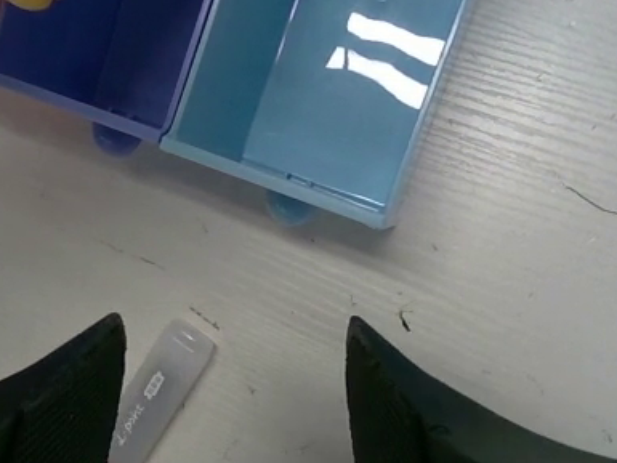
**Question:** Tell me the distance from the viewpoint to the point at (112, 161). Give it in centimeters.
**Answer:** 27.8 centimeters

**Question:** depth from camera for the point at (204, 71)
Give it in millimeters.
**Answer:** 201 millimeters

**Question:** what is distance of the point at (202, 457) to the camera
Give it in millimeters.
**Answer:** 271 millimeters

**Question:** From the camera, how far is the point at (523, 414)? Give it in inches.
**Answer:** 9.7 inches

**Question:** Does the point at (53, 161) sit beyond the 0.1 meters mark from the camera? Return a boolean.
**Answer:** True

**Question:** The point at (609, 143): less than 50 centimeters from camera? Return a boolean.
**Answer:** True

